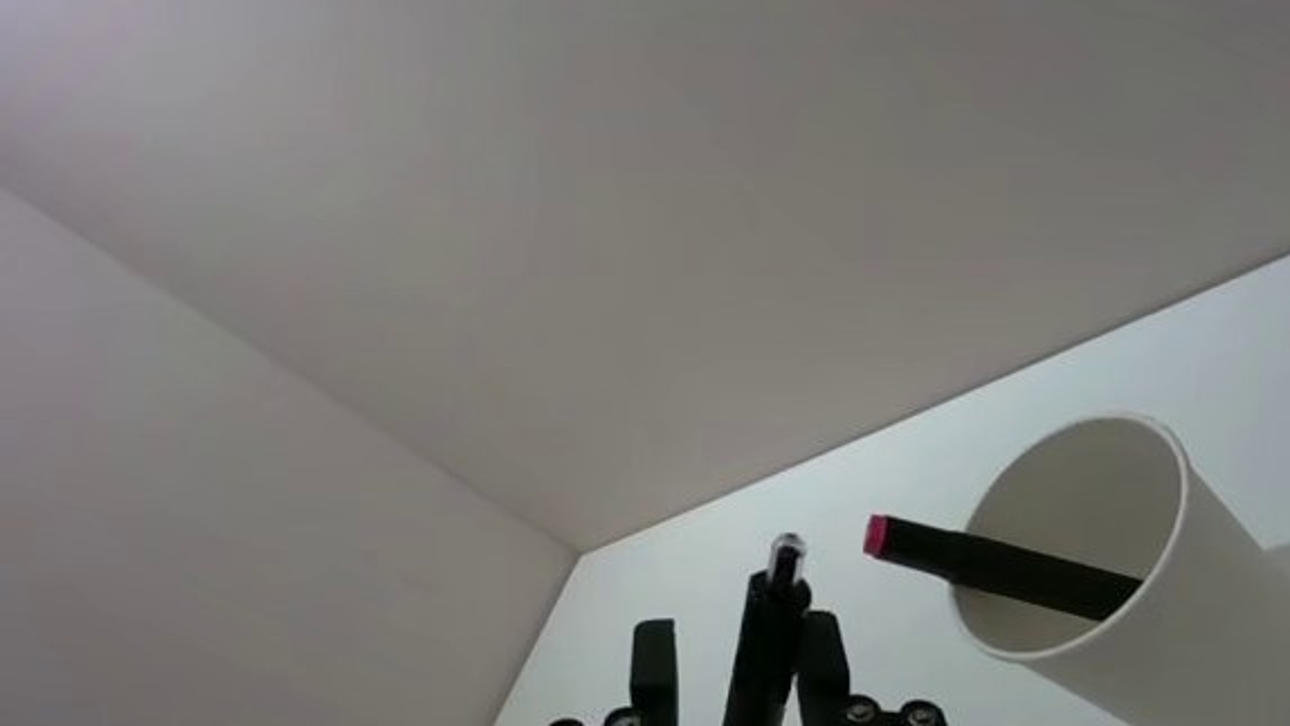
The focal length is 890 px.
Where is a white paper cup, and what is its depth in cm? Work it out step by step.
Pixel: (1216, 664)
Opposite edges: (1112, 713), (1220, 500)
Span in the image = √((1220 - 1112)² + (713 - 500)²) = 239 px
True span ≈ 7.2 cm
Distance from the camera = focal length × true span / span in the image = 890 × 7.2 / 239 = 26.8 cm
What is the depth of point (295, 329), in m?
0.821
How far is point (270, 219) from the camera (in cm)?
68.7
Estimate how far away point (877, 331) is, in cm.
56.8
